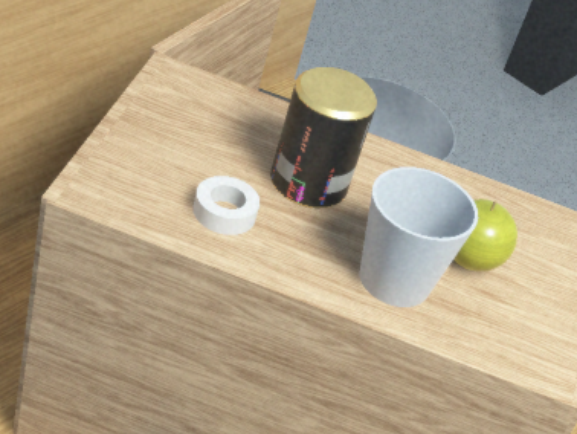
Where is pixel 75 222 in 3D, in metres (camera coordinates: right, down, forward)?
(-0.182, 0.005, 1.074)

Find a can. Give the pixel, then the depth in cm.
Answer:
(322, 136), 108.9 cm

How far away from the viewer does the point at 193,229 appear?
108.6cm

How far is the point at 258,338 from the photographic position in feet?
3.577

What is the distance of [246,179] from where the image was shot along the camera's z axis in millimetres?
1155

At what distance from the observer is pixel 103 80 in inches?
60.31

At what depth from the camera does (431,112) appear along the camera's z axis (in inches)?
67.45

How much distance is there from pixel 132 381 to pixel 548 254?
0.410 m

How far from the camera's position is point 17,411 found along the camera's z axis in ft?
4.116

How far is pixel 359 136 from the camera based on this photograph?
110.1 centimetres

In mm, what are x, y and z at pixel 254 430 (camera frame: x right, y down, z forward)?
(-32, 199, 1161)

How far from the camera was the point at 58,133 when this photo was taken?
1.527 m
